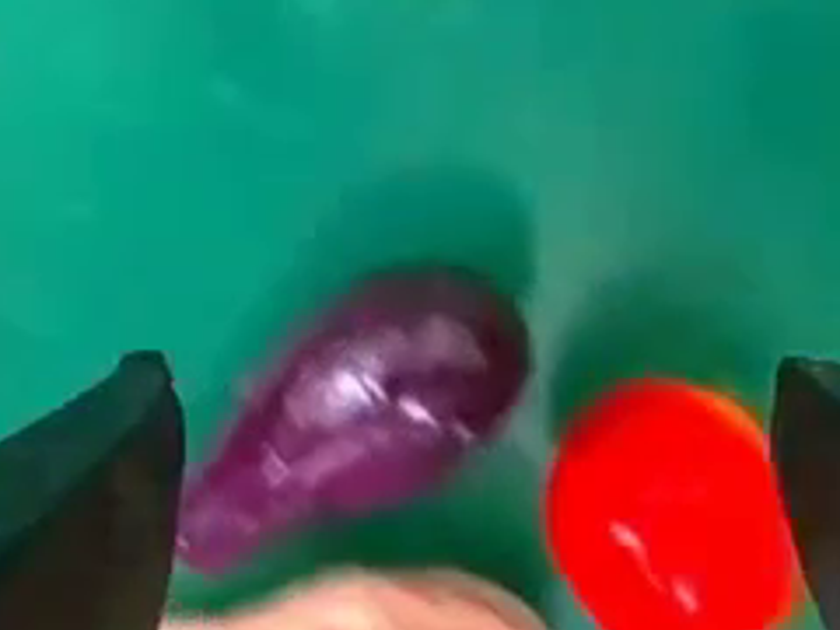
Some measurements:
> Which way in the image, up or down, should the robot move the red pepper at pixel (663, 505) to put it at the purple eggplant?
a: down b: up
b
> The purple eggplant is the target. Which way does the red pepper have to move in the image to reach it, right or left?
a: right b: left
b
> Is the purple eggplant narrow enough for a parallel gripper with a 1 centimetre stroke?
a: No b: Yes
a
